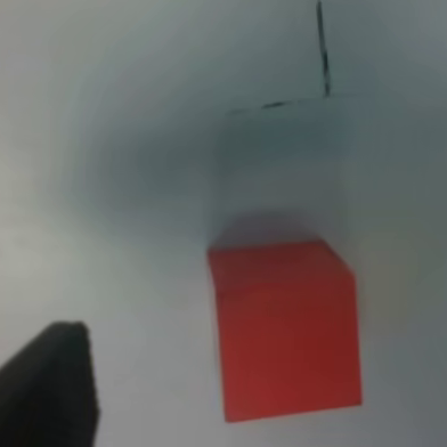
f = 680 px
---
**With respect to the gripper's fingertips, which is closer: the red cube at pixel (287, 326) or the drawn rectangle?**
the red cube

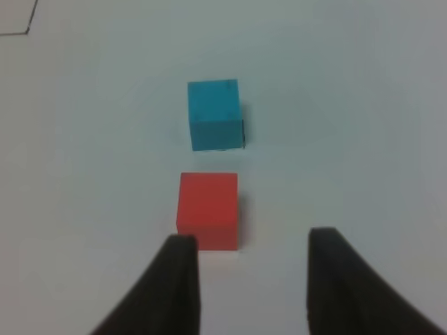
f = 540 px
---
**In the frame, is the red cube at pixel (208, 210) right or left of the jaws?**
left

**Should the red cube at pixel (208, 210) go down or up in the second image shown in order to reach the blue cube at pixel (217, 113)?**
up

